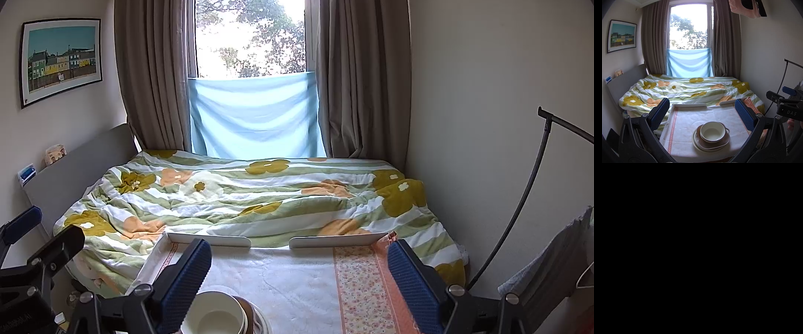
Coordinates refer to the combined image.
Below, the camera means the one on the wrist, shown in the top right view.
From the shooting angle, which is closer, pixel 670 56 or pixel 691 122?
pixel 691 122

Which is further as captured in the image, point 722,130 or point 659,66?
point 659,66

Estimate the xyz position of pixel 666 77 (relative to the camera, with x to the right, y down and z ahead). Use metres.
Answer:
(-0.768, 0.029, 1.508)

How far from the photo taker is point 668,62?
1.635 m

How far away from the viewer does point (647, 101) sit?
0.794 m

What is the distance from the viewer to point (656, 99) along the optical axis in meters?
0.904

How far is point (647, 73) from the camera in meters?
1.465

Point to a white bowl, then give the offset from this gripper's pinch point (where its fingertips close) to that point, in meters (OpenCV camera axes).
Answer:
[712, 131], offset (0.052, 0.248, 0.192)

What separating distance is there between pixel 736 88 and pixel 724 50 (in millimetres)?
791

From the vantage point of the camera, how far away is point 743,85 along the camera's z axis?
1016 mm

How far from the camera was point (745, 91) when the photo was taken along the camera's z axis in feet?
3.137

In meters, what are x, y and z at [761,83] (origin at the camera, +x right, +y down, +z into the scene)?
(0.906, 0.112, 0.926)

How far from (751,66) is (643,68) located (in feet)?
7.062

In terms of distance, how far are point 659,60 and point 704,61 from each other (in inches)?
39.32

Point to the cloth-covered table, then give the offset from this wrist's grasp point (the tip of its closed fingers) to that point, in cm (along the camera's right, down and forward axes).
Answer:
(687, 125), offset (-9.7, 27.7, 28.4)

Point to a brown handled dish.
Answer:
(722,143)

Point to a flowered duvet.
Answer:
[683,89]

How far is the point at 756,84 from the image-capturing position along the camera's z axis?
3.491ft

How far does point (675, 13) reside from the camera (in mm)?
1246

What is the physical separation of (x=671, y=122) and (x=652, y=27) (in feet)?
5.682

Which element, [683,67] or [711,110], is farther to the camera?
[683,67]
